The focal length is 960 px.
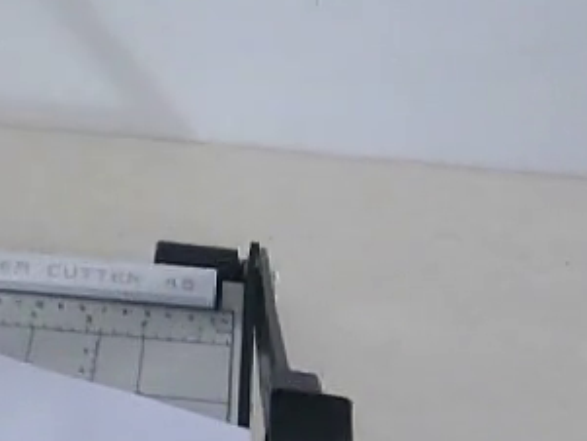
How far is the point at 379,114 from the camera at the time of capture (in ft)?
1.842

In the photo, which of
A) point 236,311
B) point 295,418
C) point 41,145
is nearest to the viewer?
point 295,418

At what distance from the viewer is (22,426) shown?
0.390 meters

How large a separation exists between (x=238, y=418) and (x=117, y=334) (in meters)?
0.070

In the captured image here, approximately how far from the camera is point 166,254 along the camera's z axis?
18.09 inches

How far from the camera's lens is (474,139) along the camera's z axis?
0.572 m

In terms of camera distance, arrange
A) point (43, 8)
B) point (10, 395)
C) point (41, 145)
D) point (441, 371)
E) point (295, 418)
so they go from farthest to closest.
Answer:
point (41, 145), point (43, 8), point (441, 371), point (10, 395), point (295, 418)

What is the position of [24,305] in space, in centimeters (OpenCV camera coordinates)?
(-12.5, 3.9, 43.5)

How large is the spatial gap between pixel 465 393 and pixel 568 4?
0.655 feet

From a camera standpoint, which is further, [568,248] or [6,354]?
[568,248]

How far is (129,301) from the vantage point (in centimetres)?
44.4

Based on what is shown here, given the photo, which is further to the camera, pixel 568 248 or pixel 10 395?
pixel 568 248

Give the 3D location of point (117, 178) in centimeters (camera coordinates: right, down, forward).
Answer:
(-10.2, -2.5, 55.4)

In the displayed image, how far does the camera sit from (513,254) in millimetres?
543

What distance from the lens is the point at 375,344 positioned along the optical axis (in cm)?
48.9

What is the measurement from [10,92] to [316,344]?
238mm

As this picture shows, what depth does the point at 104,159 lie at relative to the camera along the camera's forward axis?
0.564 metres

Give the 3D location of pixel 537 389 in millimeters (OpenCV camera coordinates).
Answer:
(116, 82, 481)

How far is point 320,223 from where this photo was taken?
0.545 m

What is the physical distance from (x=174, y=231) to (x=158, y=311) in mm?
96

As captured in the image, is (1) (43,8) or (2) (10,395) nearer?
(2) (10,395)

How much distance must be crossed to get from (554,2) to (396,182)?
0.424ft

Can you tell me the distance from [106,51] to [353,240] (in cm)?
17.4
